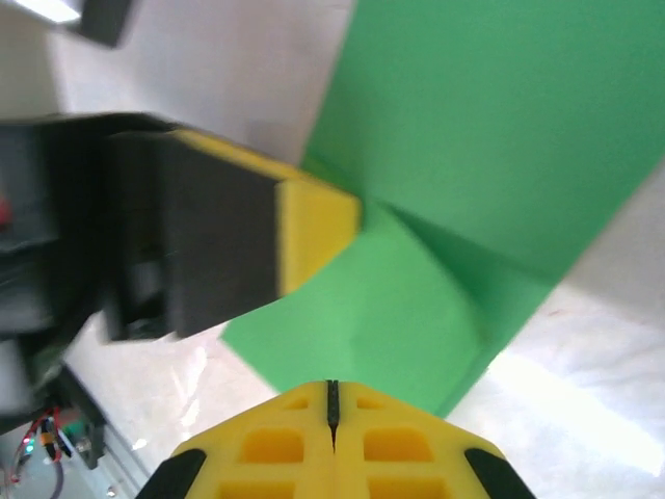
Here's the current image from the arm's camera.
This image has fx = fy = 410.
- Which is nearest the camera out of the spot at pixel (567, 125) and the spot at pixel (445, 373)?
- The spot at pixel (567, 125).
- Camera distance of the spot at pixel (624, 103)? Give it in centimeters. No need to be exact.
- 10 centimeters.
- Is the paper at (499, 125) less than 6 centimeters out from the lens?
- No.
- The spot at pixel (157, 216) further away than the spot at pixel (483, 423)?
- No.
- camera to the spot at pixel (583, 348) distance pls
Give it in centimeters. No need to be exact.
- 11 centimeters.
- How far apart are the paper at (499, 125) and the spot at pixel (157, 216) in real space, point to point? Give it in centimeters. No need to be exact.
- 10 centimeters.
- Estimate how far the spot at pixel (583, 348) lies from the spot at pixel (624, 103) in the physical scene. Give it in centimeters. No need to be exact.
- 6 centimeters.
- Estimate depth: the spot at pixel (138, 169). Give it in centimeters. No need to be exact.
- 11 centimeters.
